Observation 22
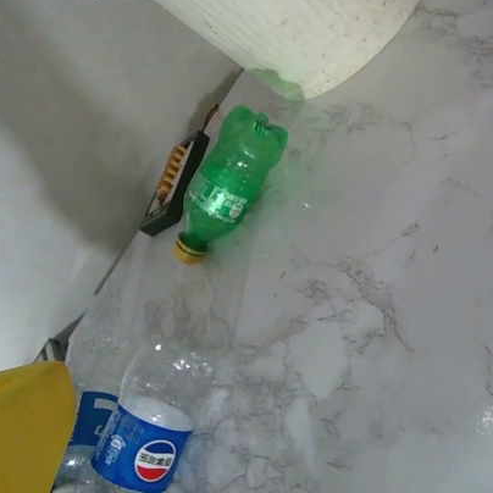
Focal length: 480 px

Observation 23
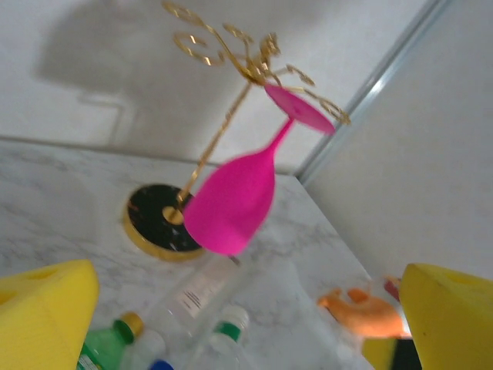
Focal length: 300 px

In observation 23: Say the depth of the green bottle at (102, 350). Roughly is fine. About 28 centimeters
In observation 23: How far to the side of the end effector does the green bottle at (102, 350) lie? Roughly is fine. Left: 14 centimeters
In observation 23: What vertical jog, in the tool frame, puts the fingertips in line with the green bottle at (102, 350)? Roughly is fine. Down: 20 centimeters
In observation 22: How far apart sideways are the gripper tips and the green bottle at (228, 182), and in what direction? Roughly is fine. Left: 7 centimeters
